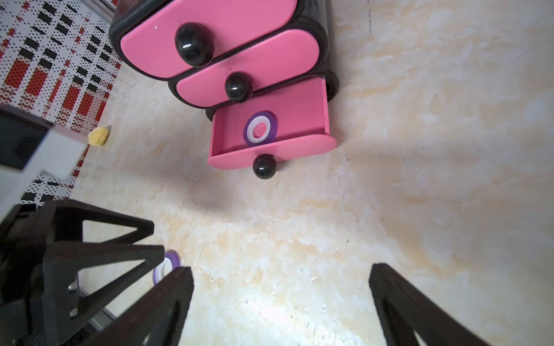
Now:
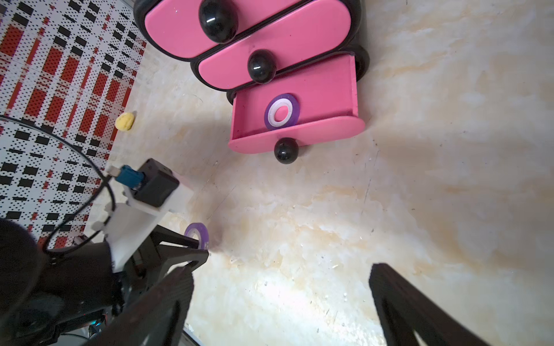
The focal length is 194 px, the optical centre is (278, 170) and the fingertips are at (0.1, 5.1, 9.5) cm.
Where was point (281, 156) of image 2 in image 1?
[260, 171]
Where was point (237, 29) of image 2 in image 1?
[213, 54]
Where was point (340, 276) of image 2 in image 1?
[319, 288]
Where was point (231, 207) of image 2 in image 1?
[211, 224]
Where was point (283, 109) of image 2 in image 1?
[261, 126]
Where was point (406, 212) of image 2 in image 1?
[377, 223]
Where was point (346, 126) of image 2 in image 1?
[320, 143]
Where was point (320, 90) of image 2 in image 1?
[295, 109]
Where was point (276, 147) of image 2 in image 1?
[255, 163]
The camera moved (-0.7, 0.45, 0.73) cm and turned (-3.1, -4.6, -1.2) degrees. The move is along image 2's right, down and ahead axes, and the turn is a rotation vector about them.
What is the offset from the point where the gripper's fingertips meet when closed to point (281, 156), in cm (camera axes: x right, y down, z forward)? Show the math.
Same point in image 1: (260, 171)
Lens distortion: small
Without the rotation = (260, 171) rotated by (3.1, 4.6, 1.2) degrees = (276, 160)
Shift in x = 276 - 281 = -5 px, too small to triangulate
Depth ≈ 23.8 cm
Right of the camera = (x - centre x) × depth / focal length = (281 - 278) × 23.8 / 194 = 0.4 cm
Down from the camera = (y - centre y) × depth / focal length = (156 - 170) × 23.8 / 194 = -1.7 cm
Offset = (right, down, depth) - fingertips = (0.4, -1.7, 23.8) - (0.1, 5.1, 9.5) = (0.3, -6.8, 14.3) cm
If I closed now, would that point be between the fingertips? no
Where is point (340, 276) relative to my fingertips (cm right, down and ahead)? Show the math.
Same point in image 1: (319, 288)
Lens distortion: small
Without the rotation = (319, 288) rotated by (3.1, 4.6, 1.2) degrees = (332, 277)
Shift in x = 332 - 340 = -8 px, too small to triangulate
Depth ≈ 21.2 cm
Right of the camera ≈ 6.8 cm
Down from the camera ≈ 10.9 cm
Offset = (right, down, depth) - fingertips = (6.8, 10.9, 21.2) - (0.1, 5.1, 9.5) = (6.7, 5.8, 11.7) cm
If I closed now, would that point be between the fingertips? no
